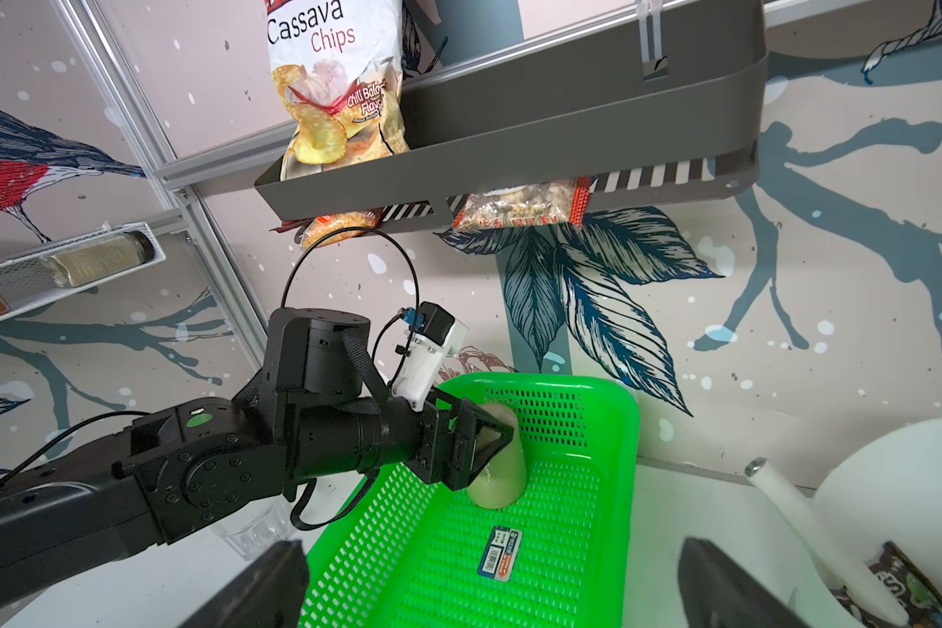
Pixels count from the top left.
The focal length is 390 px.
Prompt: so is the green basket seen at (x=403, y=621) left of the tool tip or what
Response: yep

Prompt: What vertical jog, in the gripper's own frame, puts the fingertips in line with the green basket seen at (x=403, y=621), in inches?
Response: Down 12.2 in.

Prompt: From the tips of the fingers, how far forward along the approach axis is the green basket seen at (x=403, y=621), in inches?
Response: Roughly 6.3 in.

